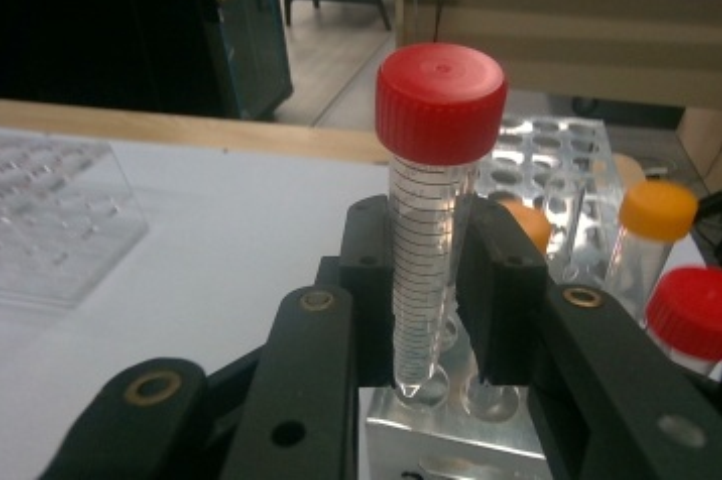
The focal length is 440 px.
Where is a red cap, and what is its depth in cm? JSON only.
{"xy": [448, 101], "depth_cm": 5.7}
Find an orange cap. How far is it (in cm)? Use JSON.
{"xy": [658, 202], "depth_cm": 13.6}
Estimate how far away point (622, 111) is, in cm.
210.2
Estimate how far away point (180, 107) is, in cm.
144.9
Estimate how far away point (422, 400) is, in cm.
14.6
